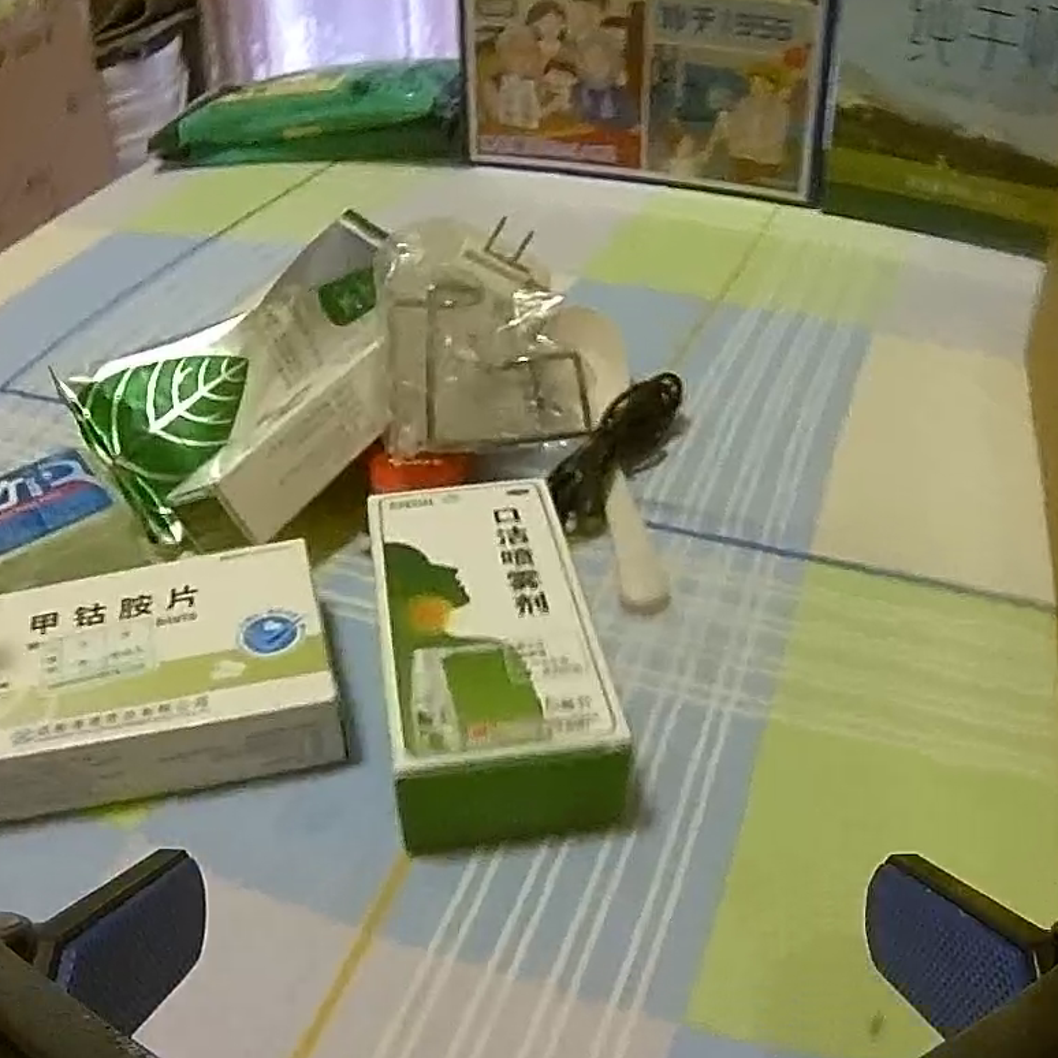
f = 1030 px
Suppose the cardboard box at (x=192, y=673) gets flicked horizontally so it leaves the picture as soon as possible. Does it go left or right?
Answer:
left
Someone sees this photo directly on a screen. Which half, right or left, should they look at to find the cardboard box at (x=192, y=673)?
Answer:
left
